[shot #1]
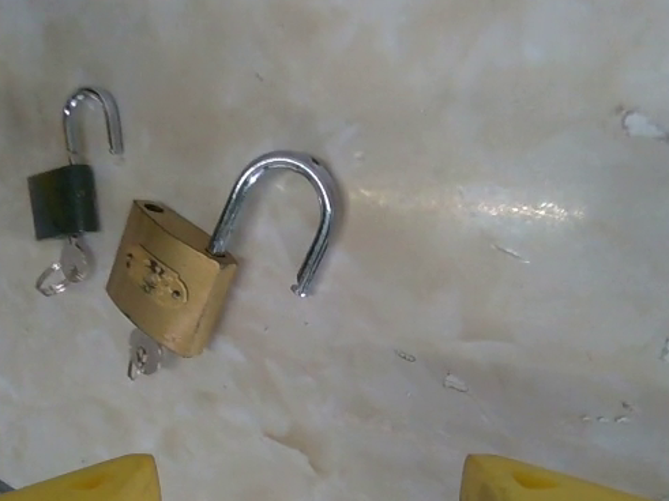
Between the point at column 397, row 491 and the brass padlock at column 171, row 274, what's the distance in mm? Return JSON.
{"result_mm": 103}
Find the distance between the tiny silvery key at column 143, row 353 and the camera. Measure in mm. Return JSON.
{"result_mm": 211}
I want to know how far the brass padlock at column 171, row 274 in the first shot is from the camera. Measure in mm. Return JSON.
{"result_mm": 182}
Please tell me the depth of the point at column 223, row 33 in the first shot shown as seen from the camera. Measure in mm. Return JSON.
{"result_mm": 186}
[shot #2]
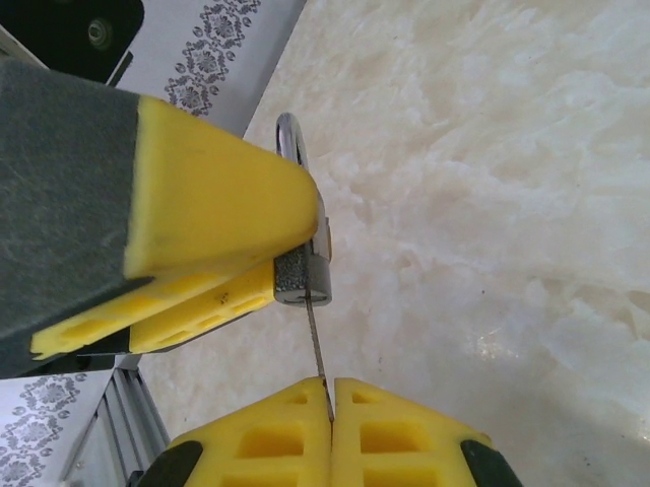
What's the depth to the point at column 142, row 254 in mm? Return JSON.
{"result_mm": 66}
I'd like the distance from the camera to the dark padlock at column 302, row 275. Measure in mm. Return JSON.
{"result_mm": 88}
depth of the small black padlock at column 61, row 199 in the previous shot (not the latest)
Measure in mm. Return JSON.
{"result_mm": 215}
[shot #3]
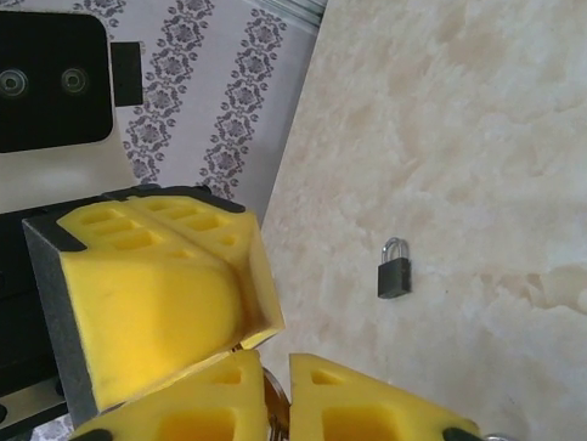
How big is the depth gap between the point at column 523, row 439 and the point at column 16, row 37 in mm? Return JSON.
{"result_mm": 140}
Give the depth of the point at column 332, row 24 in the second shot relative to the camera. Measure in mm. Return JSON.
{"result_mm": 485}
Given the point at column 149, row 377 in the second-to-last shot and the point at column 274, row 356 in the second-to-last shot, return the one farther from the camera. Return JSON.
{"result": "point at column 149, row 377 in the second-to-last shot"}
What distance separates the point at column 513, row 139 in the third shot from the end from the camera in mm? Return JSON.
{"result_mm": 144}
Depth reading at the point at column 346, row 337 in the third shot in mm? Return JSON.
{"result_mm": 456}
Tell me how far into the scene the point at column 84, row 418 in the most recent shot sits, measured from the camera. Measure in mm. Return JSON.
{"result_mm": 112}
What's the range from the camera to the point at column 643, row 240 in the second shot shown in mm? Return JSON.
{"result_mm": 177}
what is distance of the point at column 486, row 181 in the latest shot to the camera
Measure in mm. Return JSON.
{"result_mm": 352}
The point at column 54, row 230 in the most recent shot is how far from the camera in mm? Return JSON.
{"result_mm": 115}
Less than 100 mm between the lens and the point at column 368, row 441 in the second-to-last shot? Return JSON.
{"result": true}
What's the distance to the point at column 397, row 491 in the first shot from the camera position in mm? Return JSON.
{"result_mm": 165}
